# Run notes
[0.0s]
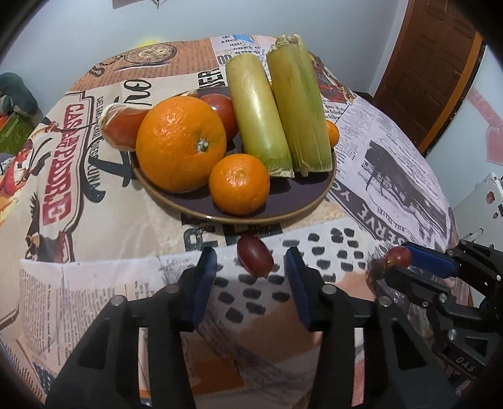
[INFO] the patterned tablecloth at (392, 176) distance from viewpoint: 19.5 cm
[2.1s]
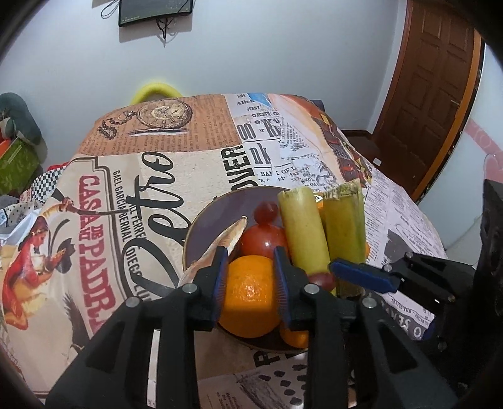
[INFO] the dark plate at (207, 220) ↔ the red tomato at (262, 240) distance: 7.0 cm
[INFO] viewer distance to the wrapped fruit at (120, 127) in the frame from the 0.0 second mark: 9.2 cm
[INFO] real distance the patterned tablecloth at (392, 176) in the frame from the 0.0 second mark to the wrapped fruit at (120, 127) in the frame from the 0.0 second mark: 27.6 cm
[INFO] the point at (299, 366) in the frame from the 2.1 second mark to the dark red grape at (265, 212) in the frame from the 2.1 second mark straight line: 15.1 cm
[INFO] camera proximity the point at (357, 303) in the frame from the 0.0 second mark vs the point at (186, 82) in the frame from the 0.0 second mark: the point at (357, 303) in the frame from the 0.0 second mark
